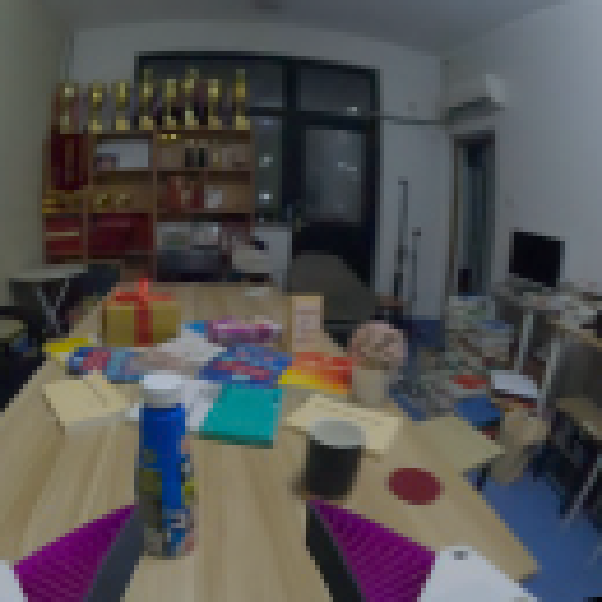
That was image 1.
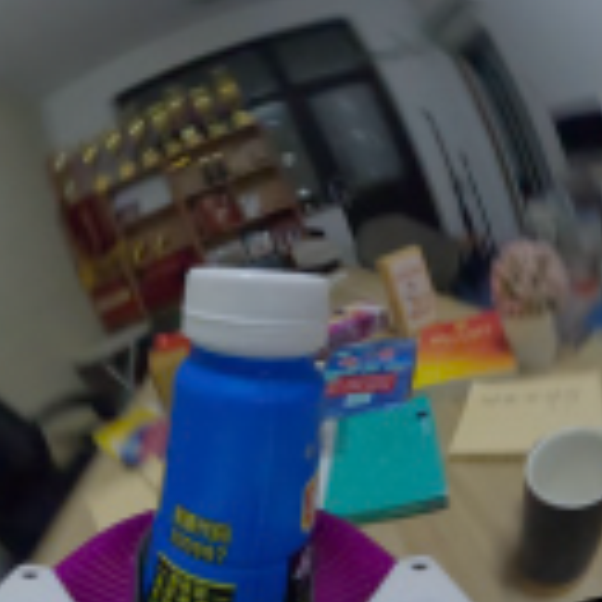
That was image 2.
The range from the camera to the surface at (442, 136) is 11 feet.
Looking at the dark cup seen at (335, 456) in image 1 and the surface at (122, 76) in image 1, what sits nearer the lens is the dark cup seen at (335, 456) in image 1.
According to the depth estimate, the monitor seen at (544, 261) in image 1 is 8 feet from the camera.
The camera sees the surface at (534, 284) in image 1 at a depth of 9 feet.
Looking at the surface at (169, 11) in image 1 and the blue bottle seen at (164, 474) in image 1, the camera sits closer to the blue bottle seen at (164, 474) in image 1.
